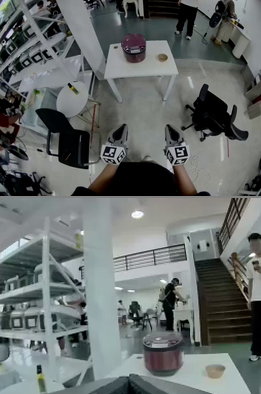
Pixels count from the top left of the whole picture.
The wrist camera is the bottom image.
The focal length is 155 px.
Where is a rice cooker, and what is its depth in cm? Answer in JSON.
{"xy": [162, 353], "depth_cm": 81.7}
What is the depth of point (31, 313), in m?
1.461
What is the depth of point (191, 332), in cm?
319.5
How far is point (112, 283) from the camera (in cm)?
163.7
